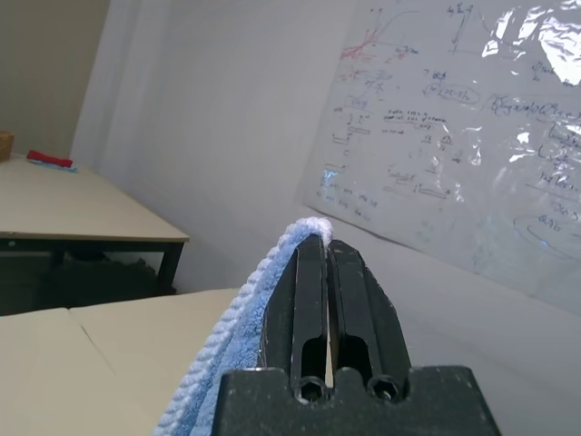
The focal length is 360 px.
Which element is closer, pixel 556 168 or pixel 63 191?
pixel 556 168

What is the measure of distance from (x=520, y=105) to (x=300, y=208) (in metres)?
0.881

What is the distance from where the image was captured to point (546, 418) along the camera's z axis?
1.044 meters

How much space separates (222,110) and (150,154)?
65.4 cm

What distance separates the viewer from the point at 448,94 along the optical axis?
1.237 metres

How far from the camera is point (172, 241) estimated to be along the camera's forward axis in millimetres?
1423

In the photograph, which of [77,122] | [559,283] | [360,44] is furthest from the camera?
[77,122]

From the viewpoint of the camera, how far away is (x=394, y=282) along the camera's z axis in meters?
1.322

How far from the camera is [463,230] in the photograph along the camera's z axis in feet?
3.902

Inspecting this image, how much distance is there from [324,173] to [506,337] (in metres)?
0.874

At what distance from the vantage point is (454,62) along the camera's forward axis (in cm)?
122.9

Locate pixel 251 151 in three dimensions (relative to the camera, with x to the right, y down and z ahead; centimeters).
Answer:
(-16.9, -33.5, 177.5)

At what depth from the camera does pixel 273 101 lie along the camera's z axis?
170.5cm

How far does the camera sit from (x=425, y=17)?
1295mm

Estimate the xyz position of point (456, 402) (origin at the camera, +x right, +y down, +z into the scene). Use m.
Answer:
(0.029, 0.031, 0.061)

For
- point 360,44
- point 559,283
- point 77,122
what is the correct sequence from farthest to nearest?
1. point 77,122
2. point 360,44
3. point 559,283

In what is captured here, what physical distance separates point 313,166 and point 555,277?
0.935m

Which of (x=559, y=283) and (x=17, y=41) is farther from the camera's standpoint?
(x=17, y=41)

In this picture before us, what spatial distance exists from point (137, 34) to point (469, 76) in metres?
2.039

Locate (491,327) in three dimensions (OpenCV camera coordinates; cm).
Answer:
(65.6, 34.4, 113.0)

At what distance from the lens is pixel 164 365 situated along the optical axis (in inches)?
26.72

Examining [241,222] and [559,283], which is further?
[241,222]

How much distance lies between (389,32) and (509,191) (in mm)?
750
